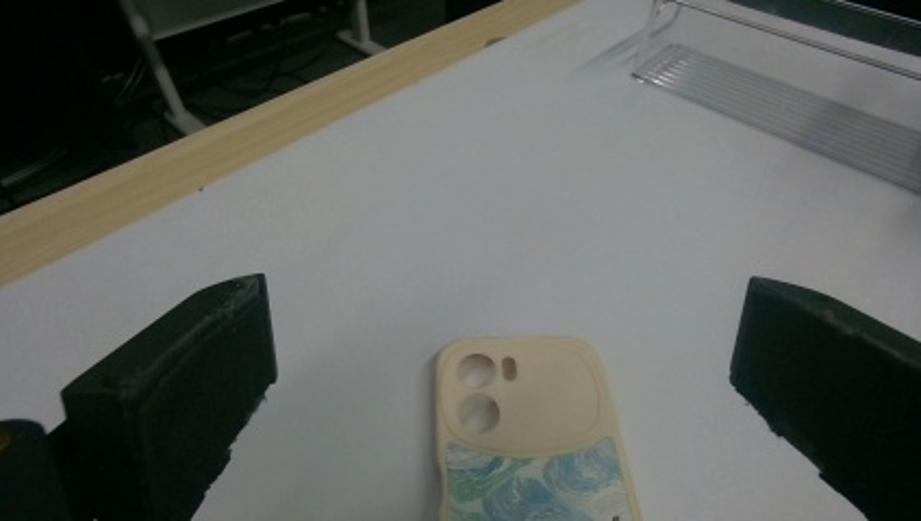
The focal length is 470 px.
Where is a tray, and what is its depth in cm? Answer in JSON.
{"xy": [783, 103], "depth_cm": 41.1}
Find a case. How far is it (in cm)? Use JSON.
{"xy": [526, 433], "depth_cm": 21.1}
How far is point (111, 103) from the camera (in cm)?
108.4
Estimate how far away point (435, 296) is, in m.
0.269
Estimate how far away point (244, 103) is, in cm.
144.7
